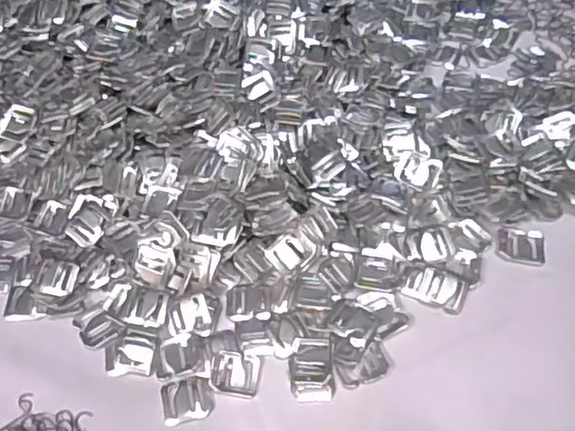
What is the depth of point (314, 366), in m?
0.432
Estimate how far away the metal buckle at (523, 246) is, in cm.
48.6
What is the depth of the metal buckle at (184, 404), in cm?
43.8
